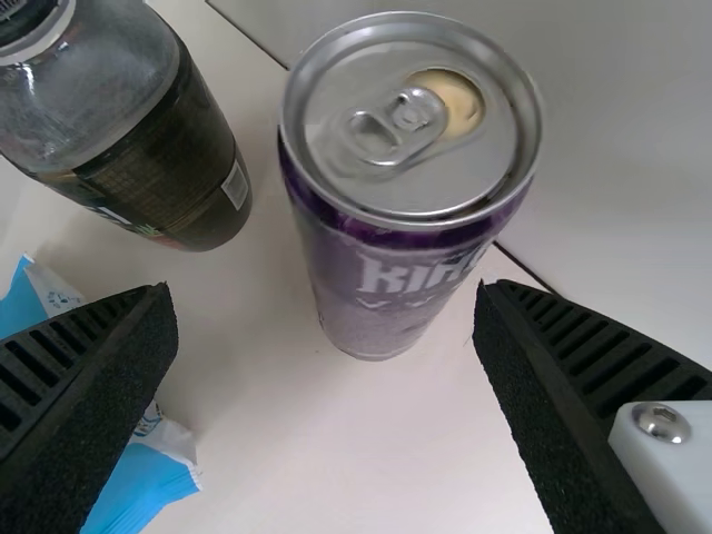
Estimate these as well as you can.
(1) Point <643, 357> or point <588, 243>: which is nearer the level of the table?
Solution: point <588, 243>
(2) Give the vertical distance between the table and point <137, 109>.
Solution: roughly 4.6 inches
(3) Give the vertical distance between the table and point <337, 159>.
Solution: roughly 5.9 inches
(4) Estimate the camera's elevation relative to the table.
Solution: roughly 9.1 inches
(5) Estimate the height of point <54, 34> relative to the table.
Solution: roughly 5.5 inches
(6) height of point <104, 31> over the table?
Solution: roughly 5.2 inches
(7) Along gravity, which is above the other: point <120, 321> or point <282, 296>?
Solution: point <120, 321>
